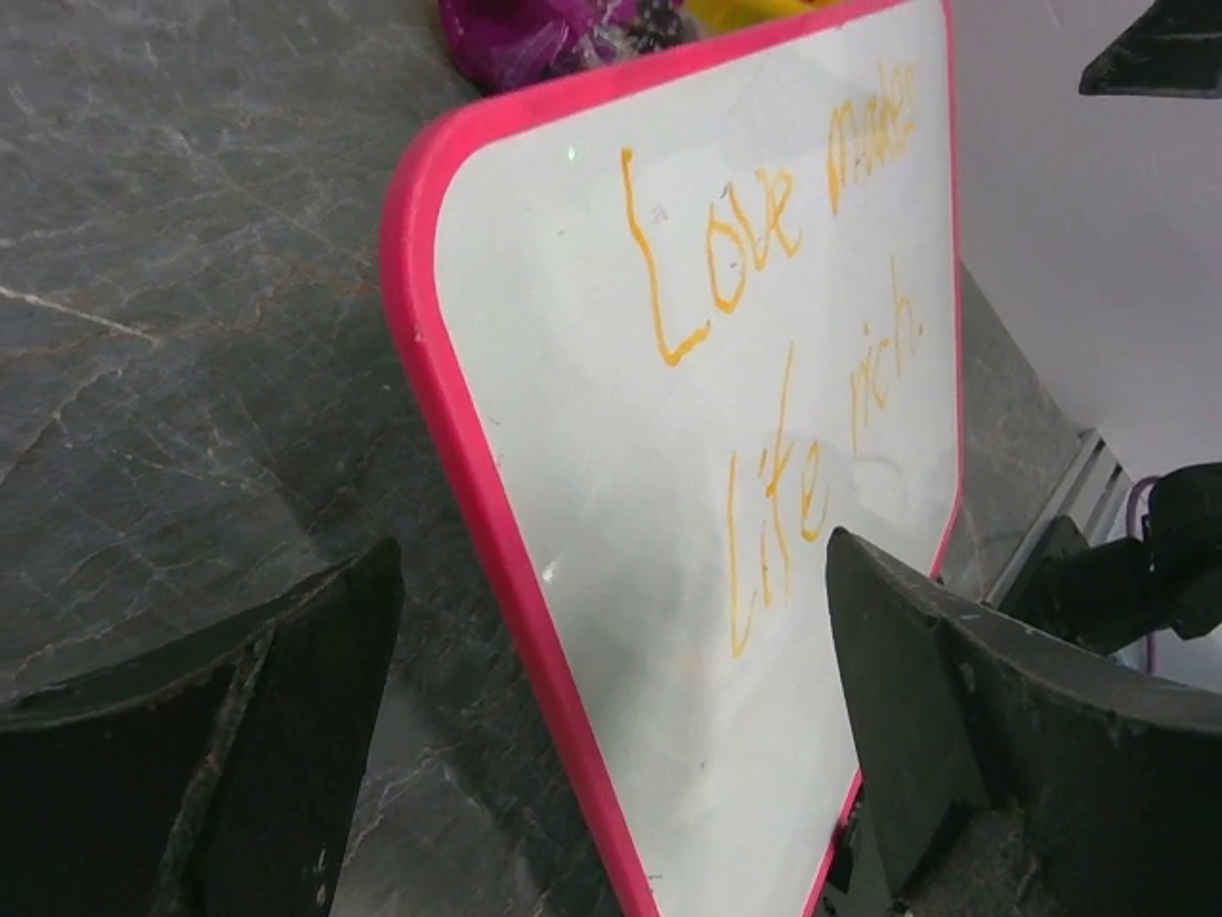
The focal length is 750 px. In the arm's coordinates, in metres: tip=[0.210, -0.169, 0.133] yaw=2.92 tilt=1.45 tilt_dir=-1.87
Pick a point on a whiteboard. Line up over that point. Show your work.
Whiteboard: pixel (631, 575)
Going straight down, the gripper lands at: (610, 558)
Offset right in the picture ≈ 0.006 m
Offset up in the picture ≈ -0.003 m
Picture right, in the arm's axes = (cos(yaw), sin(yaw)) = (cos(2.92), sin(2.92)) = (-0.976, 0.220)
Picture up, in the arm's axes = (-sin(yaw), cos(yaw)) = (-0.220, -0.976)
Move = offset right × picture right + offset up × picture up = 0.006 × (-0.976, 0.220) + (-0.003) × (-0.220, -0.976) = (-0.005, 0.004) m
Target = tip + move = (0.210, -0.169) + (-0.005, 0.004) = (0.205, -0.165) m
Distance to move = √((-0.005)² + 0.004²) = 0.006 m
Lined up already (within 0.02 m)? 0.006 < 0.02, so yes
